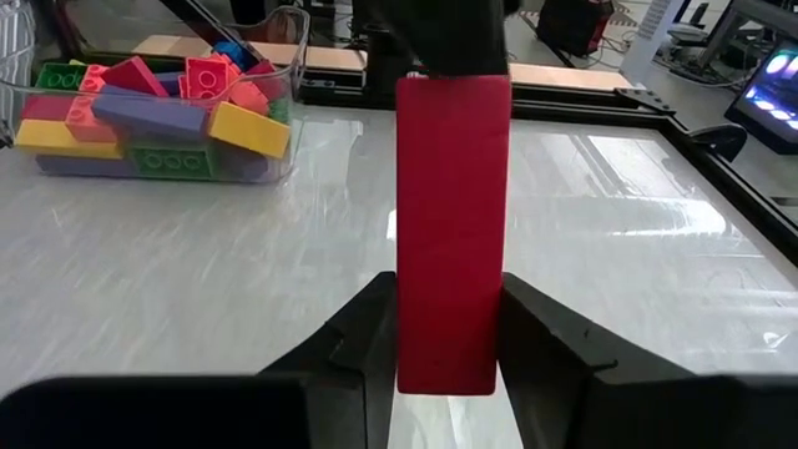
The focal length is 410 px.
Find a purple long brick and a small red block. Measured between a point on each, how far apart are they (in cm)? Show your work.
Purple long brick: pixel (147, 116), depth ≈ 30.7 cm
Small red block: pixel (129, 75), depth ≈ 31.8 cm
Offset across the image ≈ 4.2 cm
Depth offset = 31.8 - 30.7 = 1.1 cm
Total distance = √(offset across the image² + depth offset²) = √(4.2² + 1.1²) = 4.3 cm
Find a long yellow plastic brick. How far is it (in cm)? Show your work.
Position in the image: (247, 130)
Edges: (213, 117), (287, 143)
Apparent size = √((287 - 213)² + (143 - 117)²) = 78 px
Physical size ≈ 6.1 cm
Depth = focal length × physical size / apparent size = 410 × 6.1 / 78 = 32.1 cm
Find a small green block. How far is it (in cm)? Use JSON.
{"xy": [59, 76], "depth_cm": 36.2}
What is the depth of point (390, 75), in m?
0.465
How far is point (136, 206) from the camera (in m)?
0.327
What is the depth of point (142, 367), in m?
0.234
